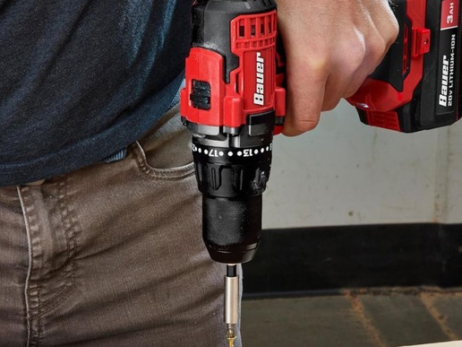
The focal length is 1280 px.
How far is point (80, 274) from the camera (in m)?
0.908
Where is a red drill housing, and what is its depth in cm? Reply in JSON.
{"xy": [234, 117], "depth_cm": 83.5}
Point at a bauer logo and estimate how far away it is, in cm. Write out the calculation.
Pixel: (260, 81)
Edges: (260, 53), (260, 105)
Size in pixels = 105 - 53 = 52 px
Actual size: about 3.4 cm
Distance from the camera = focal length * actual size / size in pixels = 1280 * 3.4 / 52 = 83.7 cm
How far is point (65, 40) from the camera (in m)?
0.853
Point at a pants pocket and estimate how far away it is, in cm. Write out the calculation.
Pixel: (165, 149)
Edges: (157, 177), (176, 107)
Size in pixels = sqrt((176 - 157)^2 + (177 - 107)^2) = 73 px
Actual size: about 5.4 cm
Distance from the camera = focal length * actual size / size in pixels = 1280 * 5.4 / 73 = 94.7 cm
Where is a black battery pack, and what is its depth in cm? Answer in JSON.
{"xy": [421, 51], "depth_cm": 95.7}
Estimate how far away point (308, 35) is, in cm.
83.9
